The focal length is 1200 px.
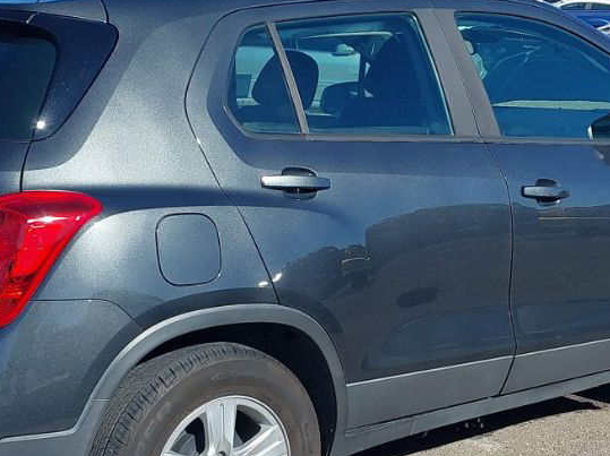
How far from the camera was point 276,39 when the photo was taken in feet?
12.6

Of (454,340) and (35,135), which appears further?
(454,340)

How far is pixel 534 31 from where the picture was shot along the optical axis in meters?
4.58

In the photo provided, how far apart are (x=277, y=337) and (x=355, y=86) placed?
3.02 feet

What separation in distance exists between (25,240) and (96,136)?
1.21ft

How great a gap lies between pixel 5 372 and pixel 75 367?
0.60ft

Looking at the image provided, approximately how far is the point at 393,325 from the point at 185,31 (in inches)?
45.3

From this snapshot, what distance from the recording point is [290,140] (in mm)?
3745

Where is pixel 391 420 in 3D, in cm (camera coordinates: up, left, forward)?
(-65, -29, 406)

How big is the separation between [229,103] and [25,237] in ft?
2.57

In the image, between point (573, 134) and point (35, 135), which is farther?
point (573, 134)

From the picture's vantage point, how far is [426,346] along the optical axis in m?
4.04

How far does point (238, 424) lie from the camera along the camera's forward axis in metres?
3.71

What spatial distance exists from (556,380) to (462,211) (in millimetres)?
918

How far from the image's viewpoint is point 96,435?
3342 mm

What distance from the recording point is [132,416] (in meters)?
3.35

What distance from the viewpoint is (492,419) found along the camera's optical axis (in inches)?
209

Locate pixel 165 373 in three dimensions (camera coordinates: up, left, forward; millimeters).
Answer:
(-414, 394, 3406)

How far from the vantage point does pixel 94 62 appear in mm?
3448

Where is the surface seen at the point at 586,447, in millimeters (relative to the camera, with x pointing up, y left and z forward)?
(-914, -1173, 4957)
